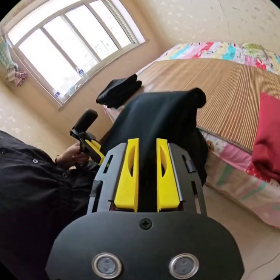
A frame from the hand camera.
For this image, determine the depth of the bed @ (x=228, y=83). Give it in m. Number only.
0.484
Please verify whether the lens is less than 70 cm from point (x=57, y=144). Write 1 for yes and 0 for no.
0
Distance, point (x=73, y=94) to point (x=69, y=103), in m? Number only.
0.150
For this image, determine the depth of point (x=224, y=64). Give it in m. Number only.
0.597
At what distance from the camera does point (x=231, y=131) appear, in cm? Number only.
34.2
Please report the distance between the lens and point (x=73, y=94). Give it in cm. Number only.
136.6
